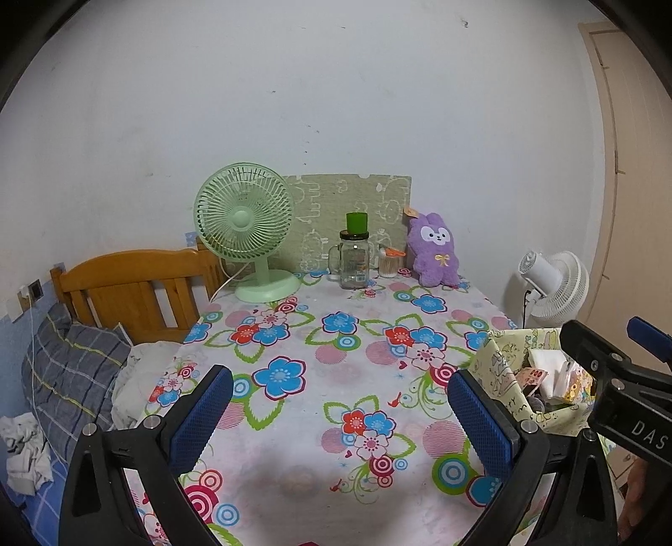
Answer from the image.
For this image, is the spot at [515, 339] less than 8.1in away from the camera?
No.

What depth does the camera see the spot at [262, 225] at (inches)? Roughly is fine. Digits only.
19

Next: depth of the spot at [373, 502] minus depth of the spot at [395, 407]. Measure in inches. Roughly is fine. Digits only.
-5

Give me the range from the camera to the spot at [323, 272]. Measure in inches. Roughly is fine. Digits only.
30

